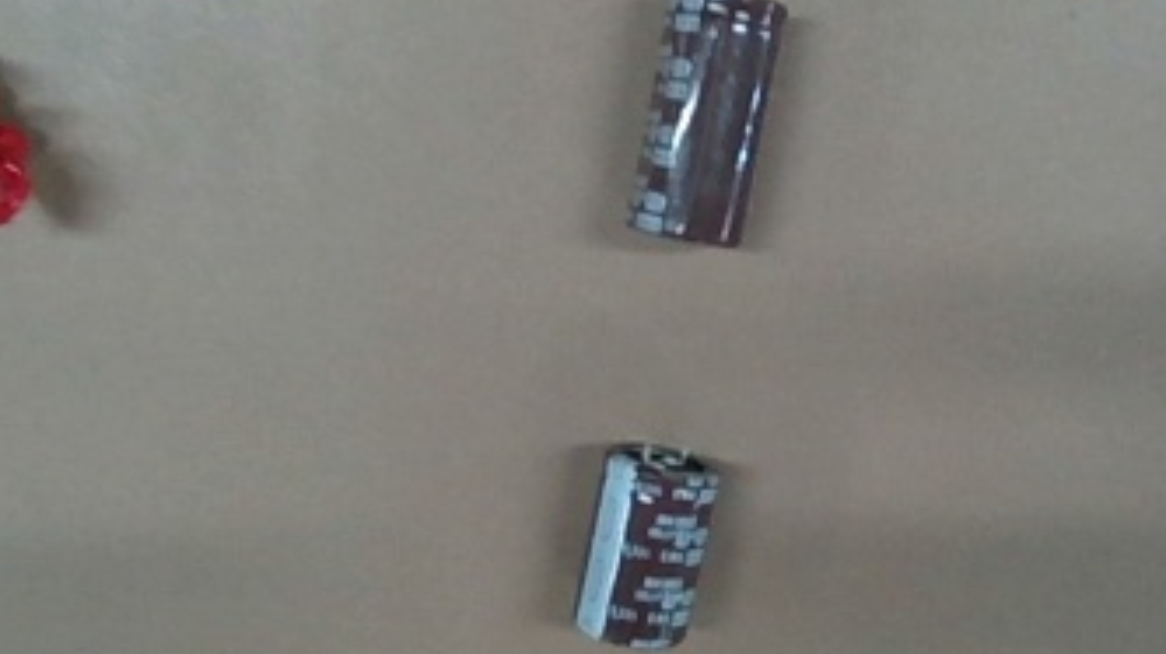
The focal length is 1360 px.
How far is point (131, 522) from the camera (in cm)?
36.0
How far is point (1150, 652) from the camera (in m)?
0.37
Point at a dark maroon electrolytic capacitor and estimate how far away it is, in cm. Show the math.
Pixel: (719, 40)
Opposite edges: (653, 103), (760, 123)
Span in pixels = sqrt((760 - 653)^2 + (123 - 103)^2) = 109 px
Physical span: about 2.6 cm
Depth = focal length * physical span / span in pixels = 1360 * 2.6 / 109 = 32.4 cm
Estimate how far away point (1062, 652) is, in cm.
37.3
